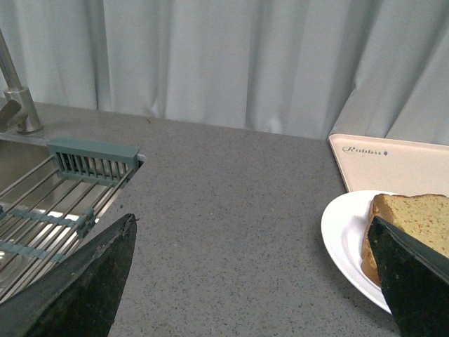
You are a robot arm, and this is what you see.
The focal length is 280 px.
Give the straight-line distance between the plate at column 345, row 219 and the tool tip.
Answer:
about 35.2 cm
